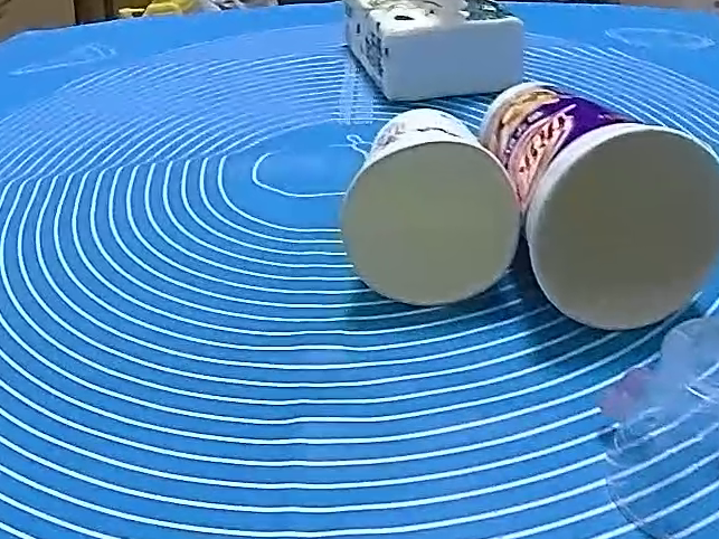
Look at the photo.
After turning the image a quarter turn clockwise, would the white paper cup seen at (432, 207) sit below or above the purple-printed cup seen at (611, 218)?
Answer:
above
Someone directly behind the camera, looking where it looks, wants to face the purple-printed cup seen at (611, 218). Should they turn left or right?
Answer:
right
